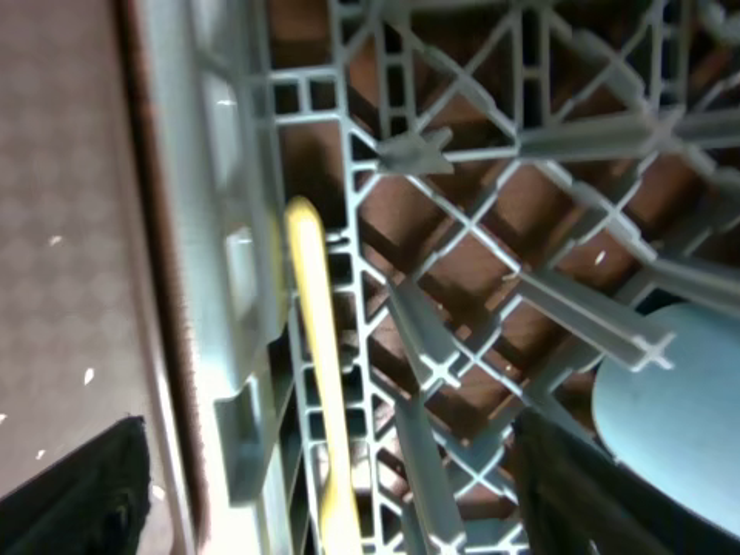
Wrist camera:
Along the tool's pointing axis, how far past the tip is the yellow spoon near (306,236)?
About 0.10 meters.
